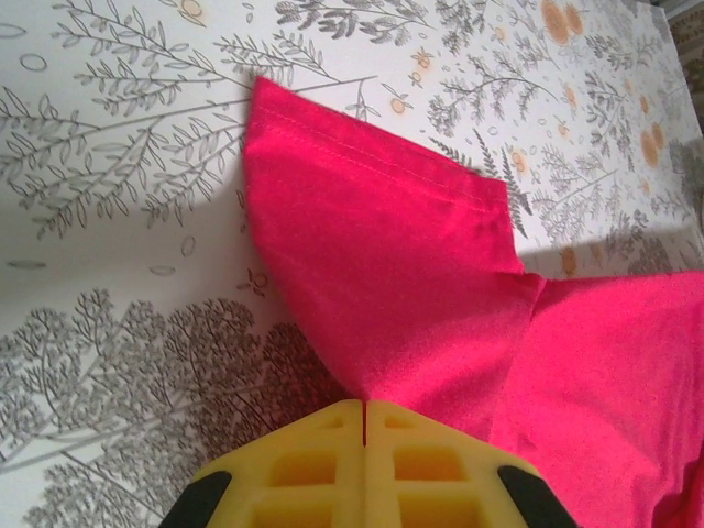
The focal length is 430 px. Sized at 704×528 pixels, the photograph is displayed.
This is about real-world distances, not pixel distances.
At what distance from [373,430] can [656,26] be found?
26.38 inches

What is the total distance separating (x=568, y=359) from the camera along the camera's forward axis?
0.895 feet

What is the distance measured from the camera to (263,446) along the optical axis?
0.072m

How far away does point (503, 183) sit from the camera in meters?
0.266

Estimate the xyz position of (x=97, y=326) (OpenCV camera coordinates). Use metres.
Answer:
(-0.080, 0.019, 0.131)

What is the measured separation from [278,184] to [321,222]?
0.024m

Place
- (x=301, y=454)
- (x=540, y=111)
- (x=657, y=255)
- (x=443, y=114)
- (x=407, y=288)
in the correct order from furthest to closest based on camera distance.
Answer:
(x=657, y=255) → (x=540, y=111) → (x=443, y=114) → (x=407, y=288) → (x=301, y=454)

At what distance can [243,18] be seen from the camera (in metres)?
0.180

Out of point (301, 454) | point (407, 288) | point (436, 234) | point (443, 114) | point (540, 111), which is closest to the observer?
point (301, 454)

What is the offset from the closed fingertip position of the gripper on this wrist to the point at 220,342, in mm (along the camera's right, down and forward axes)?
(-50, -7, 59)

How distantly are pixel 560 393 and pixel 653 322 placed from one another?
14.6 centimetres

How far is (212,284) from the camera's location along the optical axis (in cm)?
15.4

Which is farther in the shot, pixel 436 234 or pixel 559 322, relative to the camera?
pixel 559 322

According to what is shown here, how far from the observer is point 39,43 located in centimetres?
13.5

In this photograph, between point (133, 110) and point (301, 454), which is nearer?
point (301, 454)

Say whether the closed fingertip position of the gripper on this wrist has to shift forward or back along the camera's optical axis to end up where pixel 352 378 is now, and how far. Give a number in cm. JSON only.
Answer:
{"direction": "forward", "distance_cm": 6.4}

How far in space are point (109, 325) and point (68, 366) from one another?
0.016 m

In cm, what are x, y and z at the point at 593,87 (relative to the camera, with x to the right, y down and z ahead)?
(21.6, -16.1, 38.5)

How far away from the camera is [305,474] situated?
74 mm

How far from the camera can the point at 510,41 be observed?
311 millimetres

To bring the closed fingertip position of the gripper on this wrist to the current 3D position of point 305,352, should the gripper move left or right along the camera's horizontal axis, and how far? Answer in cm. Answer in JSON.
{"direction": "left", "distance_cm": 2.2}

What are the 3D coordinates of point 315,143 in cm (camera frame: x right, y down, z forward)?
(-1.8, -5.4, 19.0)

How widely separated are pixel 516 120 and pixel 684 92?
431mm

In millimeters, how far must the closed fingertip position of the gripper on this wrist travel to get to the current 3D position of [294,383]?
78

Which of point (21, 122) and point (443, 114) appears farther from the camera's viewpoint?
point (443, 114)

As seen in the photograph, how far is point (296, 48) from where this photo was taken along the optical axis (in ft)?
0.637

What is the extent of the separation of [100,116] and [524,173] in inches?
9.80
